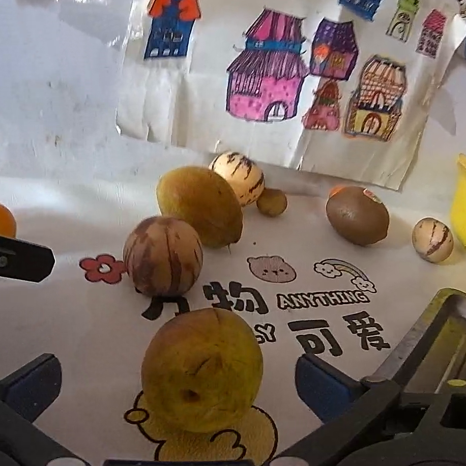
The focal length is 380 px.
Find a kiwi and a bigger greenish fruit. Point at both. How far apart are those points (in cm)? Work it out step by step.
Kiwi: pixel (357, 214), depth ≈ 31.8 cm
Bigger greenish fruit: pixel (199, 206), depth ≈ 25.8 cm
Difference in the image plane ≈ 15.0 cm
Depth difference = 31.8 − 25.8 = 6.0 cm
Distance = √(difference in the image plane² + depth difference²) = √(15.0² + 6.0²) = 16.2 cm
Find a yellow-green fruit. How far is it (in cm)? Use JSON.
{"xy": [202, 370], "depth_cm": 13.4}
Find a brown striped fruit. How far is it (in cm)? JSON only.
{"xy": [163, 255], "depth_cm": 20.9}
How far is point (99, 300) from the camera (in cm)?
22.1
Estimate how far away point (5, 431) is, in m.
0.063
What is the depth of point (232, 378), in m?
0.136
